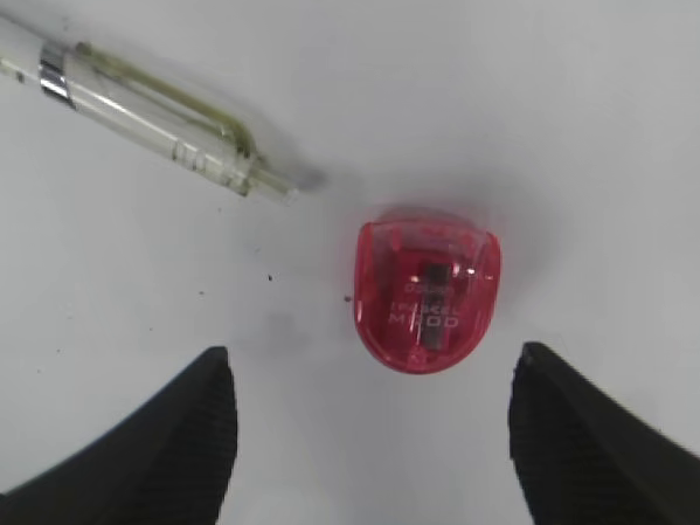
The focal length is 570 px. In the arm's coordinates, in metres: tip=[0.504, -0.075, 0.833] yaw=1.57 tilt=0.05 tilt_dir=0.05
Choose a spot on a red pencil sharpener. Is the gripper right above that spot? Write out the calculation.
Red pencil sharpener: pixel (428, 288)
Spot straight below the gripper: (368, 296)
Gap right in the picture ≈ 0.015 m
Gap up in the picture ≈ 0.002 m
Picture right, in the arm's axes = (cos(yaw), sin(yaw)) = (cos(1.57), sin(1.57)) = (0.001, 1.000)
Picture up, in the arm's axes = (-sin(yaw), cos(yaw)) = (-1.000, 0.001)
Move = gap right * picture right + gap up * picture up = 0.015 * (0.001, 1.000) + 0.002 * (-1.000, 0.001) = (-0.002, 0.015) m
Goal = tip + move = (0.504, -0.075) + (-0.002, 0.015) = (0.502, -0.060) m
Length of the move = sqrt((-0.002)^2 + 0.015^2) = 0.015 m
Lined up (within 0.02 m)? 0.015 < 0.02, so yes
